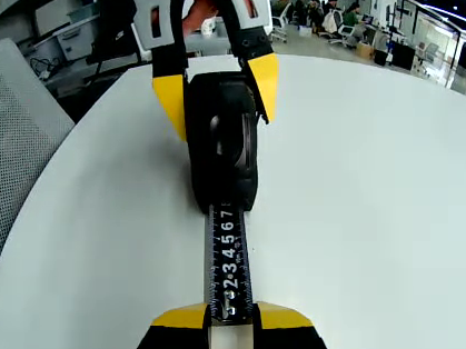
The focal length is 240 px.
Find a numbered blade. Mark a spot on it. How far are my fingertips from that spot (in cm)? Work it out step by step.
Where the fingertips would meet: at (233, 301), depth: about 12.5 cm
Numbered blade: at (230, 281), depth: about 12.3 cm
Forward = object depth - fingertip depth = 12.3 - 12.5 = -0.2 cm
Right of the fingertips: about -0.2 cm
Down from the fingertips: about -1.4 cm
Distance = sqrt(forward^2 + right^2 + down^2) = sqrt((-0.2)^2 + (-0.2)^2 + (-1.4)^2) = 1.4 cm
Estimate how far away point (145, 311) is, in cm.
12.5
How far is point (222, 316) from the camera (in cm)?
11.0
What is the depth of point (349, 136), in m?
0.242
